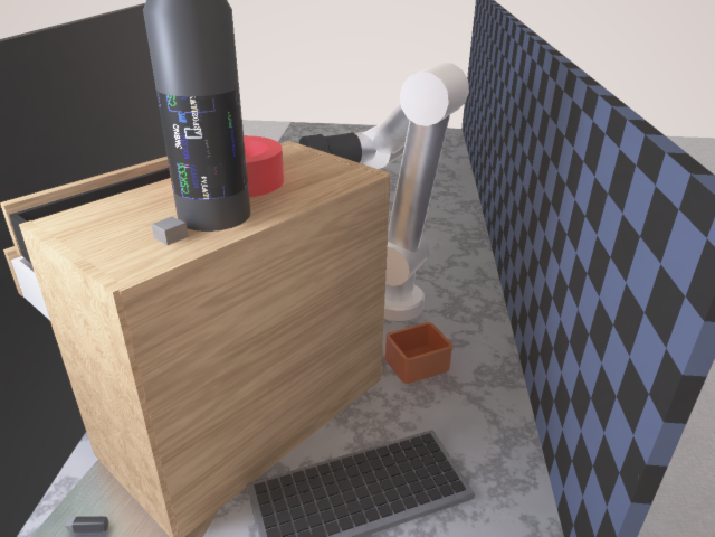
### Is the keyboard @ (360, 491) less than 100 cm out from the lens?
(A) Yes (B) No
(A)

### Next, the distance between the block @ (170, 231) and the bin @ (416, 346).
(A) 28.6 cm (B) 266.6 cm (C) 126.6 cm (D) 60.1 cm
(D)

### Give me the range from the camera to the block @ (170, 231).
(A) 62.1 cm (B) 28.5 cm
(A)

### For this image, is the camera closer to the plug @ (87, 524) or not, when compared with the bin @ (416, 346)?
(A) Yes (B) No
(A)

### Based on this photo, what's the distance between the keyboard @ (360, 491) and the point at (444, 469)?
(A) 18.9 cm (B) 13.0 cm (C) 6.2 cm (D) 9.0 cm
(B)

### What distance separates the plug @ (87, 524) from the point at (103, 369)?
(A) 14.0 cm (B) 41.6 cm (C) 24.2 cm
(C)

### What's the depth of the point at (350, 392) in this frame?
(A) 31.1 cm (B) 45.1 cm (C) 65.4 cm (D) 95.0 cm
(D)

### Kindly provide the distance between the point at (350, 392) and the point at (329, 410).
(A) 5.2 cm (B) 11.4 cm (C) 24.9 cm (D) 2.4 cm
(A)

